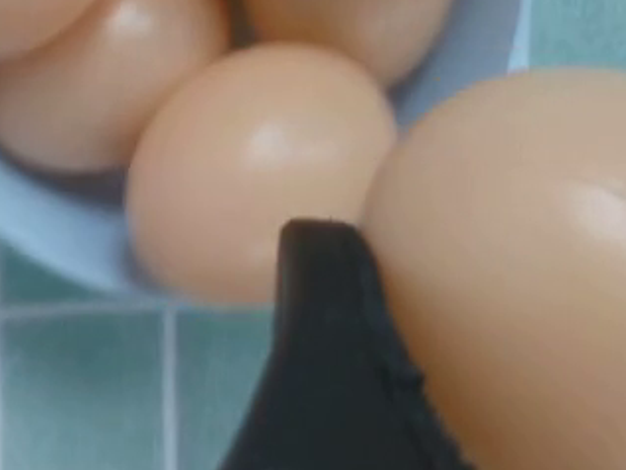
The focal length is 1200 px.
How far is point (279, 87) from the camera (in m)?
0.218
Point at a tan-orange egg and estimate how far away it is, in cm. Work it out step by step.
Location: (277, 137)
Edges: (146, 265), (363, 72)
Size in pixels = √((363 - 146)² + (265 - 72)²) = 290 px
Actual size ≈ 5.4 cm
Distance from the camera = focal length × actual size / size in pixels = 1200 × 5.4 / 290 = 22.3 cm
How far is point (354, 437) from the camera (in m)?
0.075
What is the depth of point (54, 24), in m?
0.207
